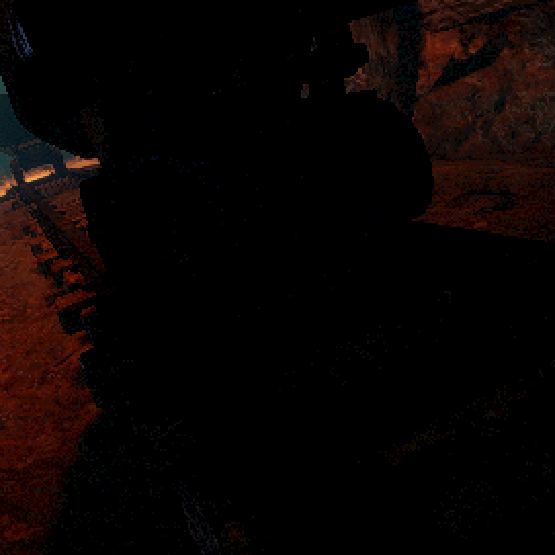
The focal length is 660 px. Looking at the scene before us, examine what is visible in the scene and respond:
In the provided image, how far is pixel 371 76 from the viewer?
4253 mm

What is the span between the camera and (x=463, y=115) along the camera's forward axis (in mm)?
4058

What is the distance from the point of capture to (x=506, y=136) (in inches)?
156

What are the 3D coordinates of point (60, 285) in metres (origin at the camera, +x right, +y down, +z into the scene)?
(-1.09, 0.03, 3.19)

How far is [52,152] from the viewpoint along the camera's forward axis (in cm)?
993

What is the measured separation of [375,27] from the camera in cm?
409

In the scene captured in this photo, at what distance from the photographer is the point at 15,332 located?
335 centimetres

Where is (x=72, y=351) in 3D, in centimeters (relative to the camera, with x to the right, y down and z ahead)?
(-92, 31, 288)

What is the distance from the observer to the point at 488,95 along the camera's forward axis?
3962 millimetres

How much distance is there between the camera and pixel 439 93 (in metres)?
4.12

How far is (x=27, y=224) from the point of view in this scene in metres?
5.33
